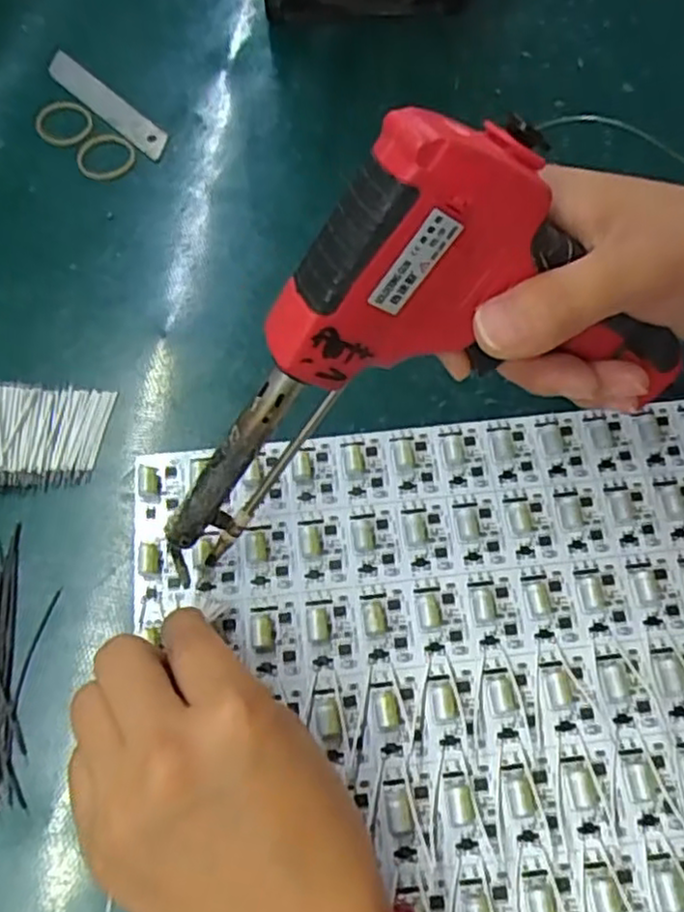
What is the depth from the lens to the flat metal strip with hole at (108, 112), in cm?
40.5
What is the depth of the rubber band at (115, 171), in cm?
38.9
